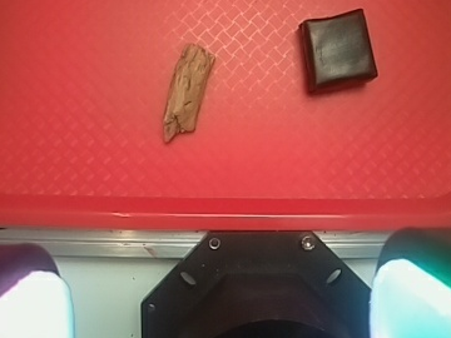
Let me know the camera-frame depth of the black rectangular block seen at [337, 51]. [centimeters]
25.1 cm or so.
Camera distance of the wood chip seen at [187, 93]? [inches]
Somewhere near 10.2 in.
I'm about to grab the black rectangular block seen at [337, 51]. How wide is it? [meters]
Around 0.042 m, I'd say.
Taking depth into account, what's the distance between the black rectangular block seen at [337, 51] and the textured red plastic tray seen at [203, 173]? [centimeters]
I'd say 11.3 cm.
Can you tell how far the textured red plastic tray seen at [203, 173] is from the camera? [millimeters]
Approximately 268 mm.
